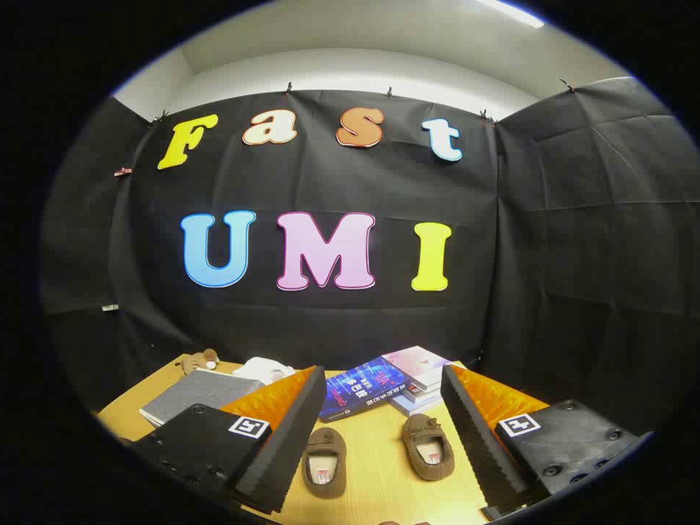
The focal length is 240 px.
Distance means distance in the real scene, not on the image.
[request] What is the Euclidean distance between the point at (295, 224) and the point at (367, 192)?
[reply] 30.4 cm
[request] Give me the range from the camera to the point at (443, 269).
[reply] 91.8 cm
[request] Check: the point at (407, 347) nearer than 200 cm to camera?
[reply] Yep
